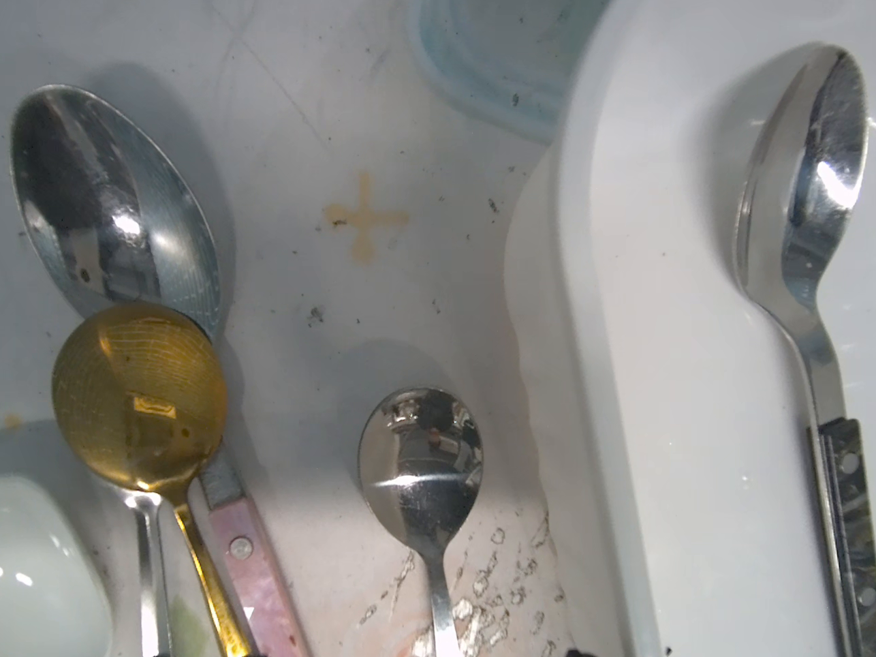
The small silver spoon at (x=420, y=455) is not as close as the gold-bowled spoon at (x=141, y=391) to which side edge of the photo, left or right?

Left.

Counting pixel rows from the top of the image, which of the white spoon at (x=16, y=590) or the small silver spoon at (x=420, y=455) has the lower row index?

The small silver spoon.

When the pink-handled silver spoon at (x=107, y=199) is dragged toward the photo's centre, which side of it leads, right or left?

Right.

Moving the white spoon at (x=16, y=590) the greatest distance sideways to touch a side border, which border, left or right, would it touch?

Right.

If every pixel's x is replaced by image width minus x, does the white spoon at (x=16, y=590) then sit to the left or right of the small silver spoon at (x=420, y=455)?

Right.

To centre the pink-handled silver spoon at (x=107, y=199), which direction would be counterproductive to pan, left or right?

Right.

